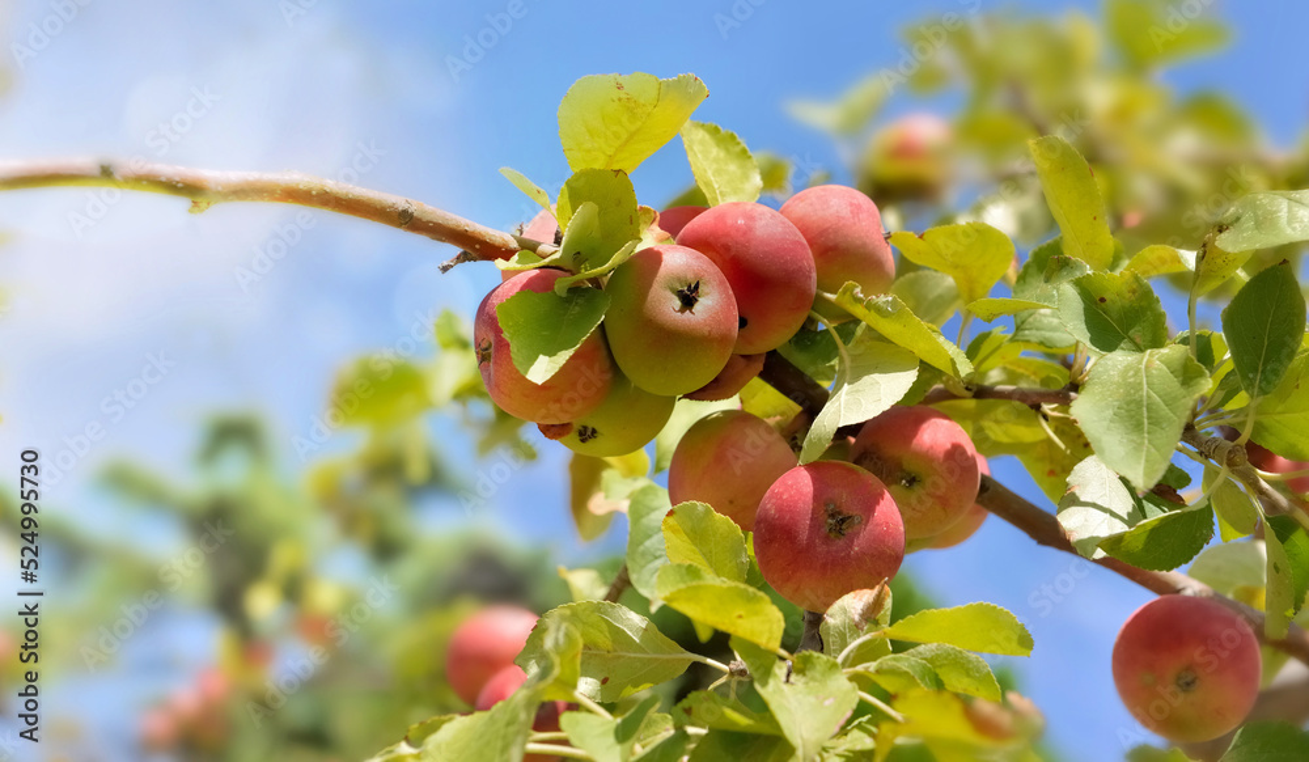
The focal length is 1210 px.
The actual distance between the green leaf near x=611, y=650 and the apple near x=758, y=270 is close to 13 cm.
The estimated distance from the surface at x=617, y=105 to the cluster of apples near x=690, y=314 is 7 cm.
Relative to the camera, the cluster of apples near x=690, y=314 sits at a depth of 38 cm.
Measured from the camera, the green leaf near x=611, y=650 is 38 cm away.
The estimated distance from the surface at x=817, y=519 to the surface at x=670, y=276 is 9 cm.
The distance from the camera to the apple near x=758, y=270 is 40 cm.
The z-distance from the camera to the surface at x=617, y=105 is 39 cm.
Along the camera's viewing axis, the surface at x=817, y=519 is 37 cm out.
